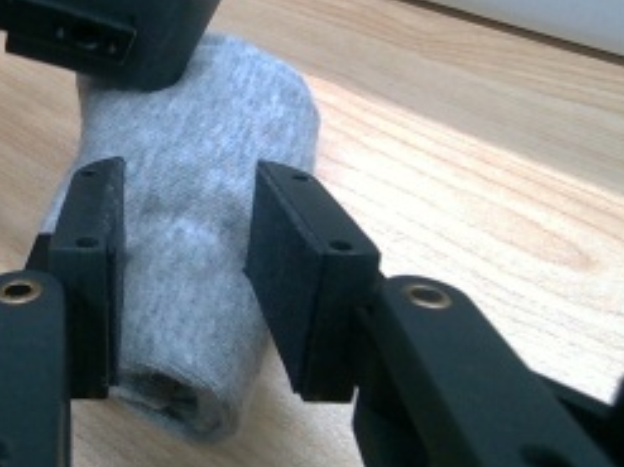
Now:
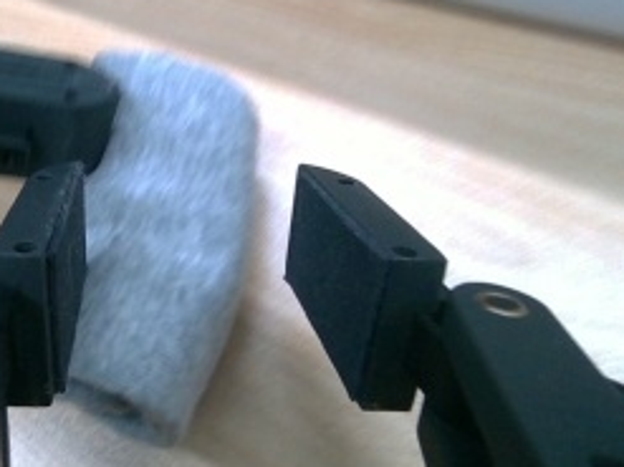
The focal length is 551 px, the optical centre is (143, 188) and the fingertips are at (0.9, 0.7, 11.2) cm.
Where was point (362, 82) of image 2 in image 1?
[413, 85]
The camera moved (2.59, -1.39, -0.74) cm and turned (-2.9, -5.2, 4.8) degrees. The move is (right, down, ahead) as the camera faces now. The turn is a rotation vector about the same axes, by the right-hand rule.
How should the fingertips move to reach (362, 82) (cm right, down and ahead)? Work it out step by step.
Match in image 1: (413, 85)
Lens distortion: small
With the camera's turn undone = (413, 85) rotated by (2.9, 5.2, -4.8) degrees = (470, 24)
Disparity in x = 470 − 362 = 108 px
Pixels from centre = 470 − 143 = 327 px
Depth = (focal length × move right − pixels from centre × move ahead) / disparity = (551 × 2.59 − 327 × (-0.74)) / 108 = (1427.09 − (-241.98)) / 108 = 1669.07 / 108 = 15.5 cm
Right of the camera = (x − centre x) × depth / focal length = (362 − 143) × 15.5 / 551 = 6.2 cm
Down from the camera = (y − centre y) × depth / focal length = (82 − 188) × 15.5 / 551 = -3.0 cm
From the fingertips = (right, down, depth) − fingertips = (6.2, -3.0, 15.5) − (0.9, 0.7, 11.2) = (5.3, -3.7, 4.3) cm
Between the fingers? no
